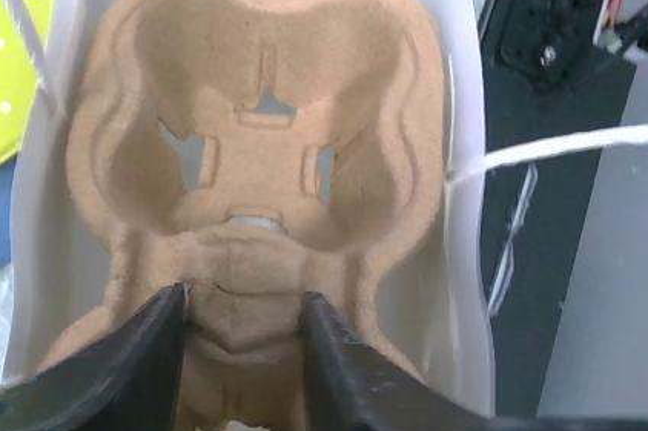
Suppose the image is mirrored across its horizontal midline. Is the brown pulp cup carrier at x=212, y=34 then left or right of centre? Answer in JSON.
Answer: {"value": "left"}
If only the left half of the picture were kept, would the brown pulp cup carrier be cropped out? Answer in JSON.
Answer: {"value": "no"}
